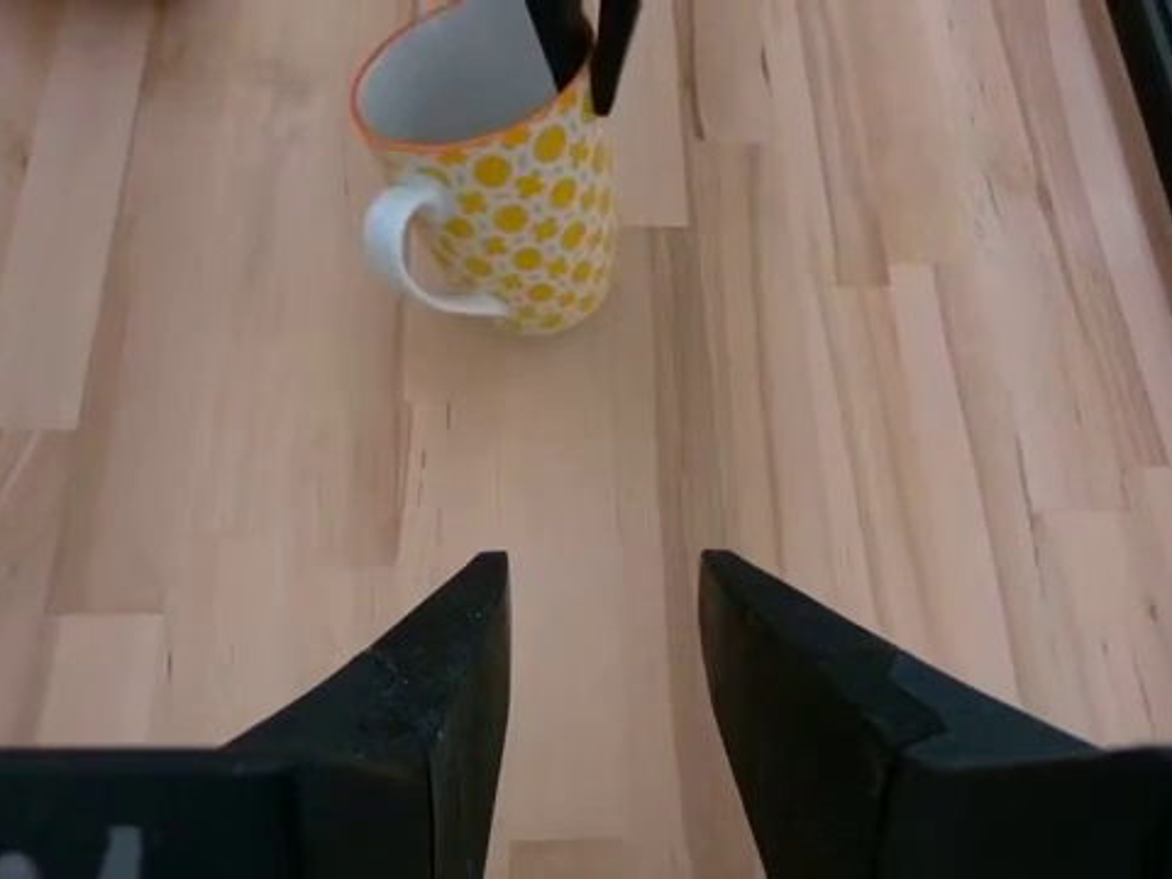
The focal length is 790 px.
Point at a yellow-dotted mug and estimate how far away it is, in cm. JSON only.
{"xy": [487, 145], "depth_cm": 24.5}
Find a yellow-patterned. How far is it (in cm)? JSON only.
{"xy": [521, 242], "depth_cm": 28.5}
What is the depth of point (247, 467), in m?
0.336
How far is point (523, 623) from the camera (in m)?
0.321
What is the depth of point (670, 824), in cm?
30.0
